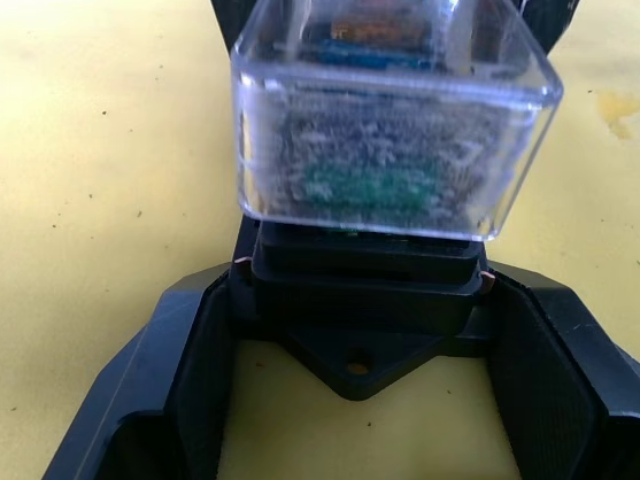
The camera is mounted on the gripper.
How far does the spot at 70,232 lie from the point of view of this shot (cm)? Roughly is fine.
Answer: roughly 11 cm
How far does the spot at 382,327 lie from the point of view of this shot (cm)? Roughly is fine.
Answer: roughly 8 cm
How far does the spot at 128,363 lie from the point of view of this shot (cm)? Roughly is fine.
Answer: roughly 6 cm
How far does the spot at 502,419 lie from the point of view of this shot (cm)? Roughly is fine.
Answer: roughly 8 cm
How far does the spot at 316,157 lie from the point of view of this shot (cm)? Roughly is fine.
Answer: roughly 6 cm
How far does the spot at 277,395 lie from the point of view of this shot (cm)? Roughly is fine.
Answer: roughly 9 cm
